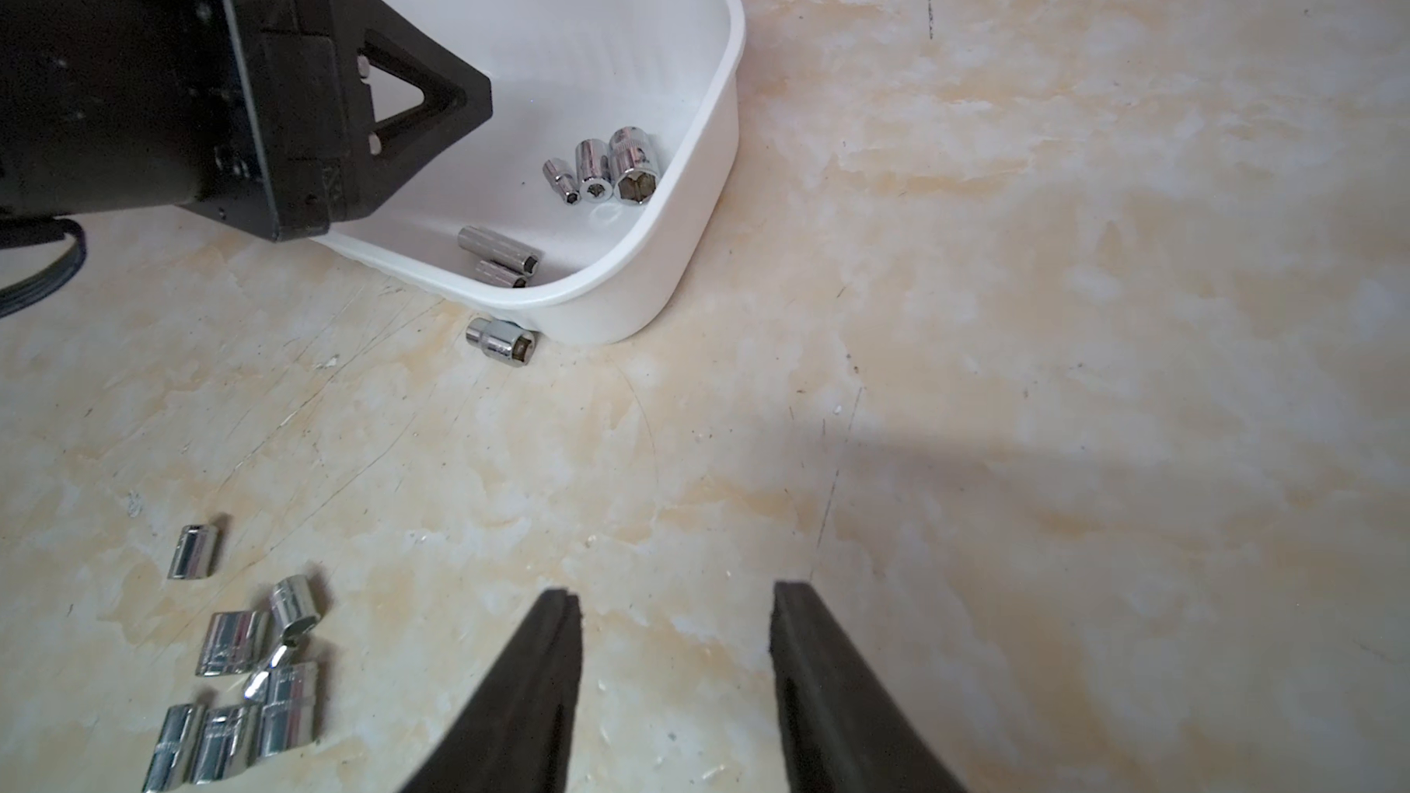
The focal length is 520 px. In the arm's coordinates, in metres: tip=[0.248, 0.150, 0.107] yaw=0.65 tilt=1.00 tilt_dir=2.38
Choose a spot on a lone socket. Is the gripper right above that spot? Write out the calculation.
Lone socket: pixel (500, 340)
Where the gripper would land: (738, 640)
Error right in the image: about -0.098 m
Error up in the image: about 0.111 m
Image right, in the arm's axes = (cos(yaw), sin(yaw)) = (cos(0.65), sin(0.65)) = (0.796, 0.605)
Image up, in the arm's axes = (-sin(yaw), cos(yaw)) = (-0.605, 0.796)
Move = error right * image right + error up * image up = -0.098 * (0.796, 0.605) + 0.111 * (-0.605, 0.796) = (-0.145, 0.029) m
Goal = tip + move = (0.248, 0.150) + (-0.145, 0.029) = (0.103, 0.179) m
Distance to move = sqrt((-0.145)^2 + 0.029^2) = 0.148 m
Lined up (within 0.02 m)? 0.148 >= 0.02, so no
